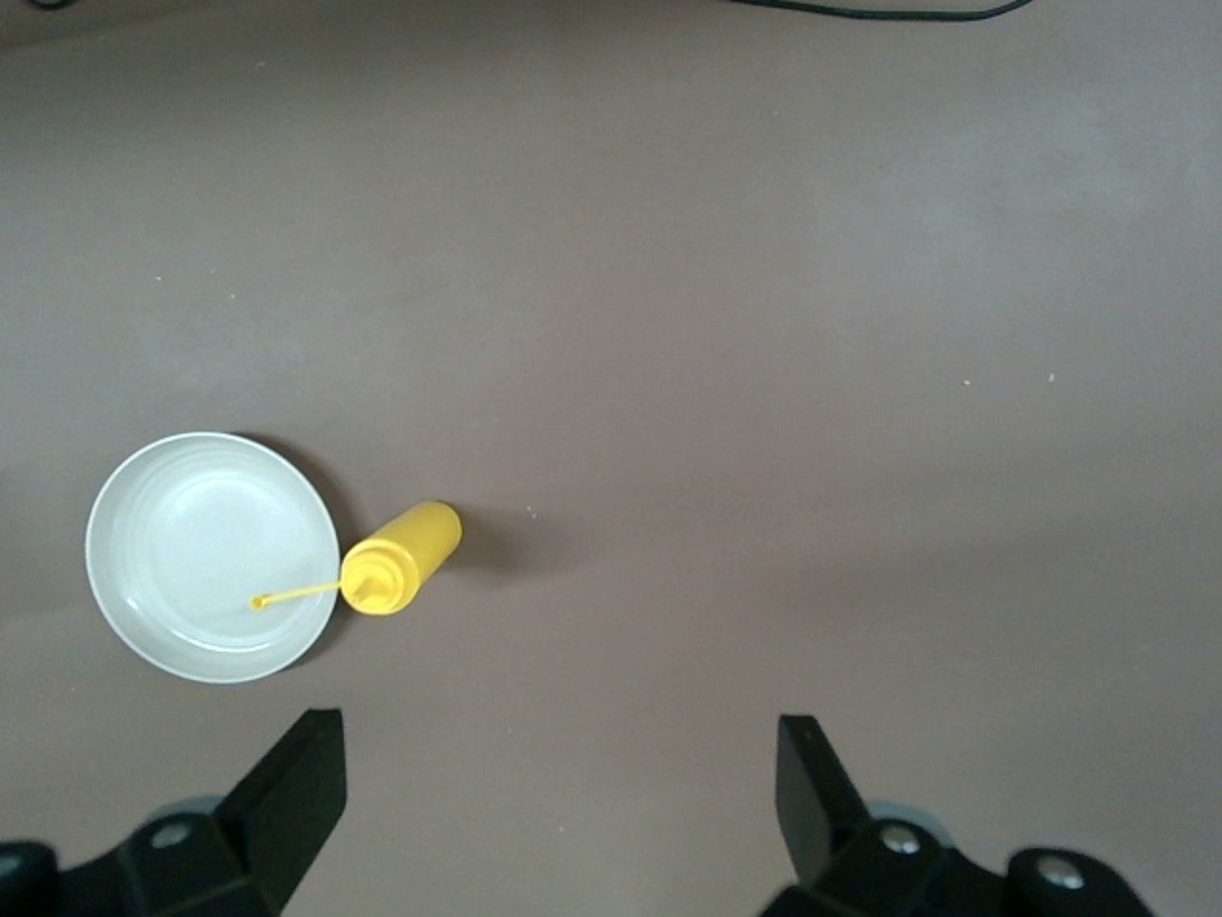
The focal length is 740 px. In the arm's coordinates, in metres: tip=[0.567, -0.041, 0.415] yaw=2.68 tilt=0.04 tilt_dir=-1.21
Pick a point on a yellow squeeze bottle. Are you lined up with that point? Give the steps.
Yellow squeeze bottle: at (384, 572)
Where the gripper would land: (611, 489)
Gap right in the image ≈ -0.131 m
Gap up in the image ≈ -0.029 m
Image right, in the arm's axes = (cos(yaw), sin(yaw)) = (cos(2.68), sin(2.68)) = (-0.895, 0.445)
Image up, in the arm's axes = (-sin(yaw), cos(yaw)) = (-0.445, -0.895)
Move = gap right × image right + gap up × image up = -0.131 × (-0.895, 0.445) + (-0.029) × (-0.445, -0.895) = (0.130, -0.032) m
New position = tip + move = (0.567, -0.041) + (0.130, -0.032) = (0.697, -0.073) m
Distance to move = √(0.130² + (-0.032)²) = 0.134 m
Lined up (within 0.02 m)? 0.134 ≥ 0.02, so no
